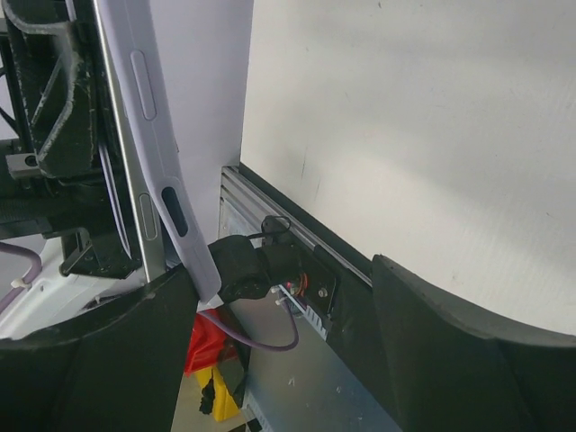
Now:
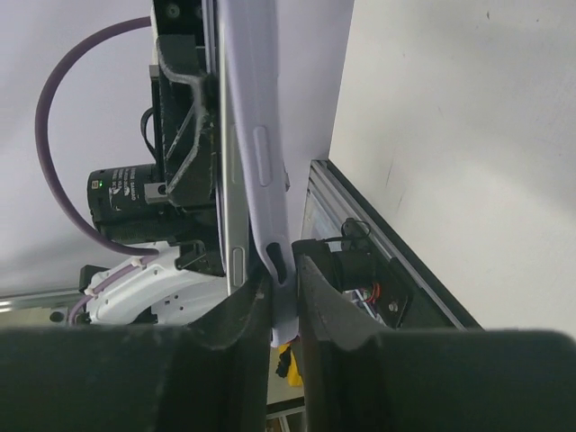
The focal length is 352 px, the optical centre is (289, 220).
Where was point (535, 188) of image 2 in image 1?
[438, 149]
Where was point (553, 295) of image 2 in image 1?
[465, 241]
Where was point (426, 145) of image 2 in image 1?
[336, 129]
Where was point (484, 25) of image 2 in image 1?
[377, 14]
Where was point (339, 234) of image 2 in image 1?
[260, 232]
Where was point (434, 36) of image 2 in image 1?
[333, 28]
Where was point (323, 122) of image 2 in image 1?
[231, 127]
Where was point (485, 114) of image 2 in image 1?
[387, 92]
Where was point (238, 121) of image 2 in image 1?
moved
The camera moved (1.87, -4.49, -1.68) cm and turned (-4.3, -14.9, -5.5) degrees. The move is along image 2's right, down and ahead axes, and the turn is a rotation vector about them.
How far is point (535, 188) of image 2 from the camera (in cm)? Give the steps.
Same point in image 1: (438, 149)
Lens distortion: small
With the camera's turn undone = (438, 149) rotated by (4.3, 14.9, 5.5) degrees = (576, 129)
Shift in y = 129 - 188 = -59 px
Pixels from centre = 129 - 220 = -91 px
Depth = (focal length * move down - pixels from centre * move ahead) / shift = (352 * (-4.49) - (-91) * (-1.68)) / (-59) = (-1580.48 - 152.88) / (-59) = -1733.36 / (-59) = 29.4 cm
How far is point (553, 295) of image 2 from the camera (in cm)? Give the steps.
Same point in image 1: (465, 241)
Lens distortion: small
With the camera's turn undone = (465, 241) rotated by (4.3, 14.9, 5.5) degrees = (597, 241)
Shift in y = 241 - 295 = -54 px
Pixels from centre = 241 - 220 = 21 px
Depth = (focal length * move down - pixels from centre * move ahead) / shift = (352 * (-4.49) - 21 * (-1.68)) / (-54) = (-1580.48 - (-35.28)) / (-54) = -1545.2 / (-54) = 28.6 cm
